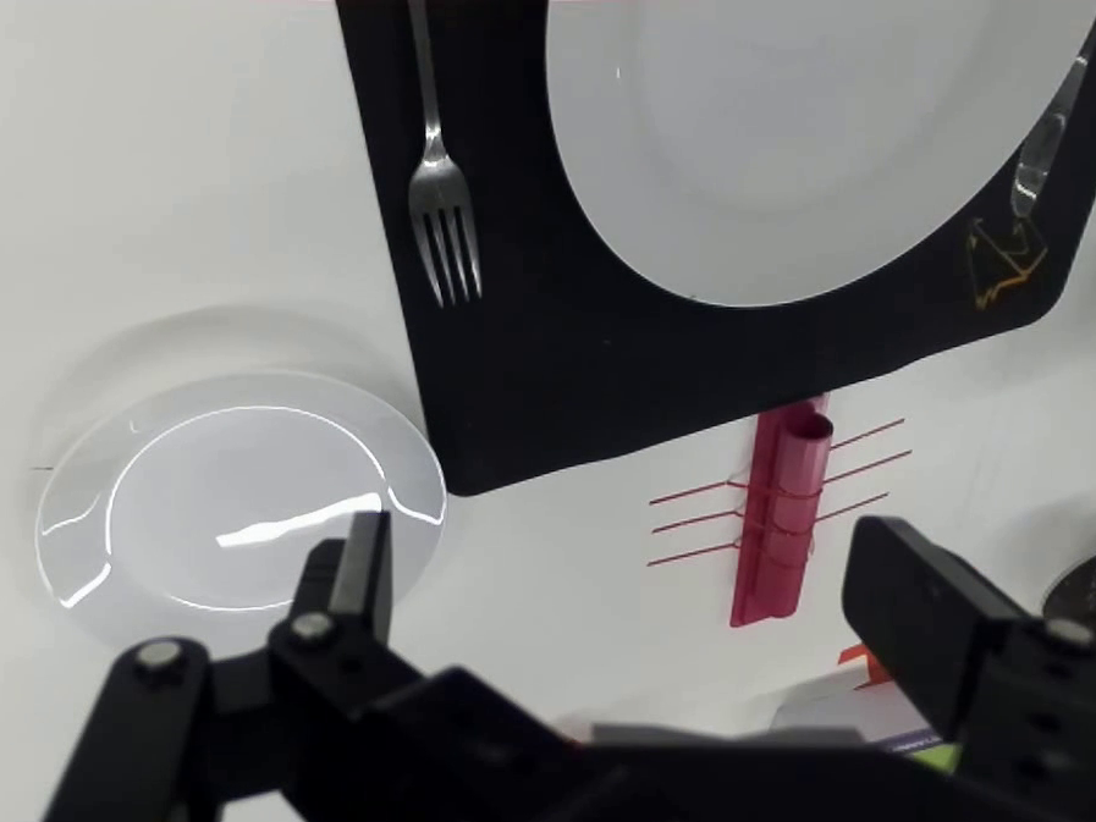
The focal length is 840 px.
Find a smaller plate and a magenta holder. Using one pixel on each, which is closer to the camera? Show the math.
Smaller plate: at (232, 458), depth ≈ 38.5 cm
Magenta holder: at (782, 525), depth ≈ 49.8 cm
Depths: 38.5 < 49.8
Closer: smaller plate
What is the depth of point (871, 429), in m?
0.499
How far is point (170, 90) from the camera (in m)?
0.290
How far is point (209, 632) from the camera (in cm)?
43.3
